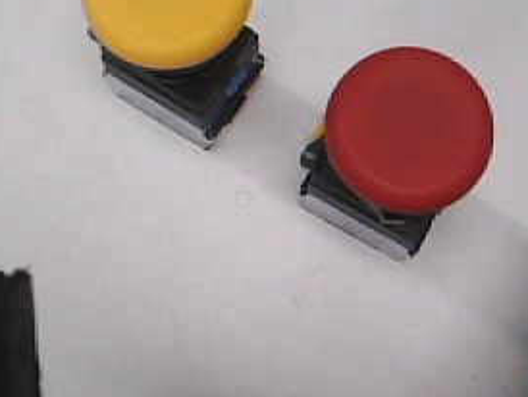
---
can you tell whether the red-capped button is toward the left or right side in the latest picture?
right
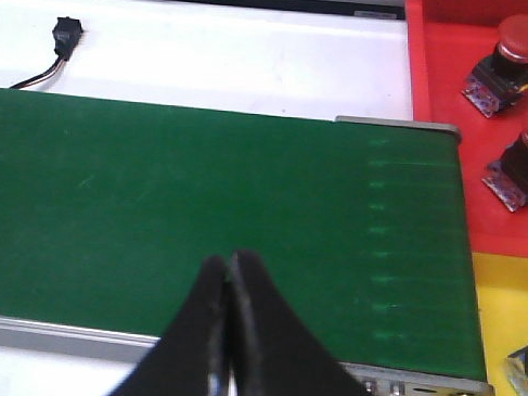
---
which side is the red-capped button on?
right
